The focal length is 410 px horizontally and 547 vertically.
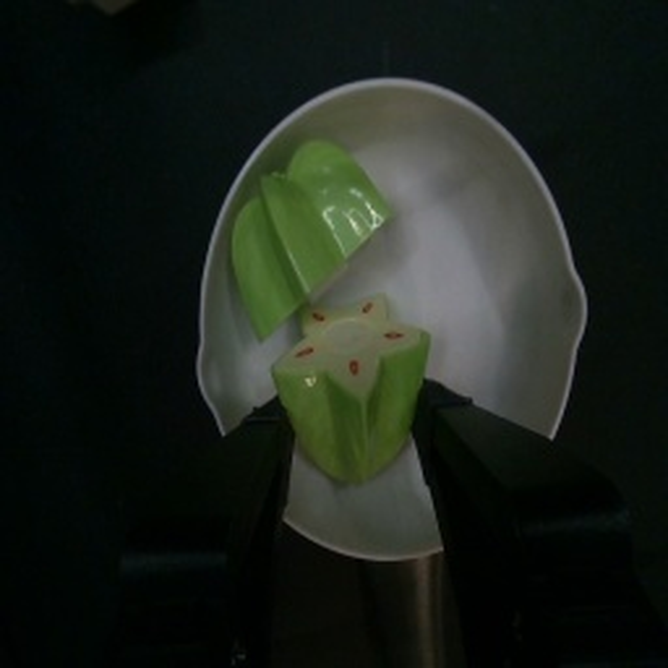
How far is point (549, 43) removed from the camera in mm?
152

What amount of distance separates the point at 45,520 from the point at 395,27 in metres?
0.241

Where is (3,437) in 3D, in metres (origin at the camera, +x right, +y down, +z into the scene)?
(-0.166, 0.038, 0.203)

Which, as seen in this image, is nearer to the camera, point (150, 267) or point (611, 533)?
point (611, 533)

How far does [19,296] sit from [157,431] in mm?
79

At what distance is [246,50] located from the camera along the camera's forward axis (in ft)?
0.523

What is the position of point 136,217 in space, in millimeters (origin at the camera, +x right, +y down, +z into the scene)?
(-86, -39, 176)

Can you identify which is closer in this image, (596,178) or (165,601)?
(165,601)

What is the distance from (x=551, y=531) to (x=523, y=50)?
138 millimetres

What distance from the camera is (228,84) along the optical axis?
0.162 metres

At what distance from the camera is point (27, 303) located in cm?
18.9

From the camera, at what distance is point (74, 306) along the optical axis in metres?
0.187

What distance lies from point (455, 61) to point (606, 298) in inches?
3.78

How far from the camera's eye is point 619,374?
17.5cm

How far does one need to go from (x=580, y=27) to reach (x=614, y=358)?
10.0 cm

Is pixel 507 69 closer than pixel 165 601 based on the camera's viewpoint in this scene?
No

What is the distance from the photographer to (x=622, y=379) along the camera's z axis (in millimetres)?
175

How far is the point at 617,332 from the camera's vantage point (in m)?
0.171

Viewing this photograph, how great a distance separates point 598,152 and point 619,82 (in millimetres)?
19

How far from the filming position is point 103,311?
187 mm

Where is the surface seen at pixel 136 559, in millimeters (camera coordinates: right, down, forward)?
(-34, 29, 70)
